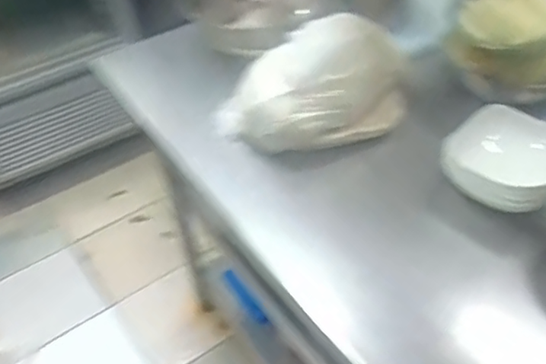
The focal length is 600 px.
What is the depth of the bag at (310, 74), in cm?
93.2
